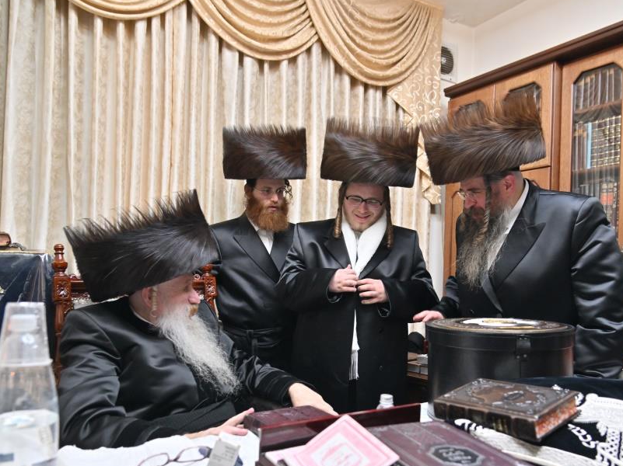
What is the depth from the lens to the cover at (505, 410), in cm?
113.1
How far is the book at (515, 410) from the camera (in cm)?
113.1
